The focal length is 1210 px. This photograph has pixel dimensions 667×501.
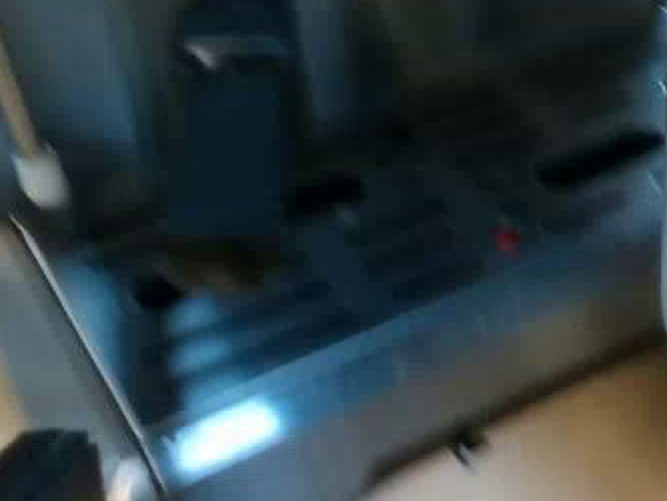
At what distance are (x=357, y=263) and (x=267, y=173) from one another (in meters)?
0.19

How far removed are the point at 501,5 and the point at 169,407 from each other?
215mm

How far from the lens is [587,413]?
0.42 metres

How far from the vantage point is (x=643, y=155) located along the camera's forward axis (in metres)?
0.44

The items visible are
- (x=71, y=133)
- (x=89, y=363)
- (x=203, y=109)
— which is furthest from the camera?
(x=71, y=133)

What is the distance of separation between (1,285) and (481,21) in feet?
0.67

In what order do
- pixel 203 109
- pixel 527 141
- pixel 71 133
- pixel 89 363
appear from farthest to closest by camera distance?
pixel 527 141 → pixel 71 133 → pixel 89 363 → pixel 203 109

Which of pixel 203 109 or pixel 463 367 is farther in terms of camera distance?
pixel 463 367

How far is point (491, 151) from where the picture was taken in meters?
0.44

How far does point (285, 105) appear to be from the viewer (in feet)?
0.76

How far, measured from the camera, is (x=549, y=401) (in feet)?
1.39

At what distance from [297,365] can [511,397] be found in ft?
0.27

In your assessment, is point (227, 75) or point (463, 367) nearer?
point (227, 75)

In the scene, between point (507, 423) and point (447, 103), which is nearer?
point (507, 423)

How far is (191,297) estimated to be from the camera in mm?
389

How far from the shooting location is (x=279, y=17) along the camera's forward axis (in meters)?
0.24

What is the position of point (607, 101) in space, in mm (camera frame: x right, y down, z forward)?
(105, -57, 460)

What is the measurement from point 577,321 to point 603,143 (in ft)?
0.26

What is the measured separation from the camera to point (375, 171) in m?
0.43

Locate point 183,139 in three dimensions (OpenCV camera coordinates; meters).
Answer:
(-0.027, -0.020, 0.220)

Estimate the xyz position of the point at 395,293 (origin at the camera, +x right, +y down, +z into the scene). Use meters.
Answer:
(0.020, 0.014, 0.387)

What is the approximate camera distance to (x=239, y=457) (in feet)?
1.14
